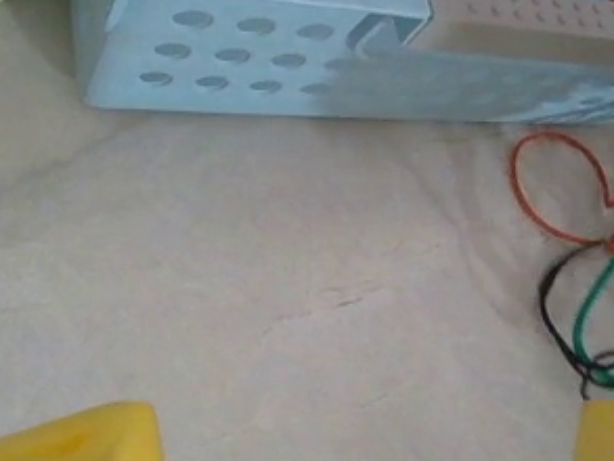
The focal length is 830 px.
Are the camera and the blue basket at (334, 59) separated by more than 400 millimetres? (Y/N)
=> N
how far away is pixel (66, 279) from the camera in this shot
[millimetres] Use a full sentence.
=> Along the camera's viewing axis, pixel (66, 279) is 204 millimetres out.
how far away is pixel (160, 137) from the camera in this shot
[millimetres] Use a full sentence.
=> From the lens, pixel (160, 137) is about 226 millimetres away.
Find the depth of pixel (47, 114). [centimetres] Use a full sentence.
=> Pixel (47, 114) sits 21.5 centimetres from the camera.
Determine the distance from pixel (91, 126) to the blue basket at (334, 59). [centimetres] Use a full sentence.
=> The 3D distance between pixel (91, 126) and the blue basket at (334, 59) comes to 6.8 centimetres.
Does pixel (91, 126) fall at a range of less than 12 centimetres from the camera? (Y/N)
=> N
